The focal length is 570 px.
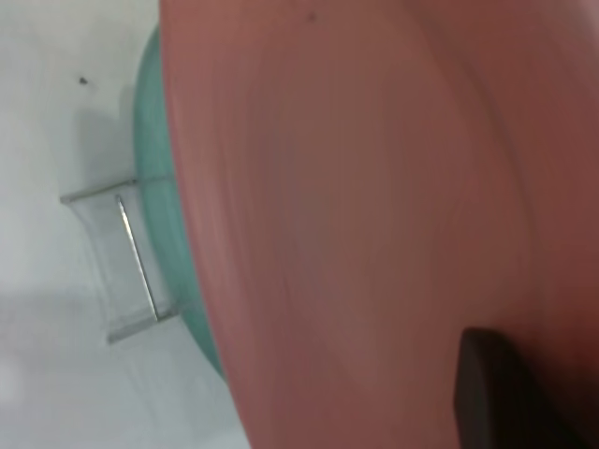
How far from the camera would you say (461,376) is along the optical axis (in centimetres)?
12.4

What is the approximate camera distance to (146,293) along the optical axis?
348 millimetres

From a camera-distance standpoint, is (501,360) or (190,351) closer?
(501,360)

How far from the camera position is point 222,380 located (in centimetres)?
36.5

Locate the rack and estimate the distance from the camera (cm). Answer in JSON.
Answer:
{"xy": [137, 253], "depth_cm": 34.8}

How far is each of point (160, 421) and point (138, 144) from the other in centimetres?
16.5

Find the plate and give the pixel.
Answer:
[374,187]

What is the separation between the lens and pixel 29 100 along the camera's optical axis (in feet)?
1.078

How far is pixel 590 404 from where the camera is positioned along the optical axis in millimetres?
109

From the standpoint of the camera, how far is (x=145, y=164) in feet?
1.077

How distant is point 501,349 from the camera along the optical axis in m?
0.112

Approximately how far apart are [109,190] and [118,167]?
15mm

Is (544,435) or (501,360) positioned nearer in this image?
(544,435)

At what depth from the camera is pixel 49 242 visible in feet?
1.066

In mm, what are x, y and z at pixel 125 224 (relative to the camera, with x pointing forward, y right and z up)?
(347, -102, 3)

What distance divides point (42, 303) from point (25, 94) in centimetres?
12.0

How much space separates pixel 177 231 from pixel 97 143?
3.01 inches

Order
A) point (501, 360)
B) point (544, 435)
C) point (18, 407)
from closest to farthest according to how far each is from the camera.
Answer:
1. point (544, 435)
2. point (501, 360)
3. point (18, 407)

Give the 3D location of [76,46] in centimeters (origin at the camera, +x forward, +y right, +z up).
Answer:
(34.5, -13.1, 11.0)
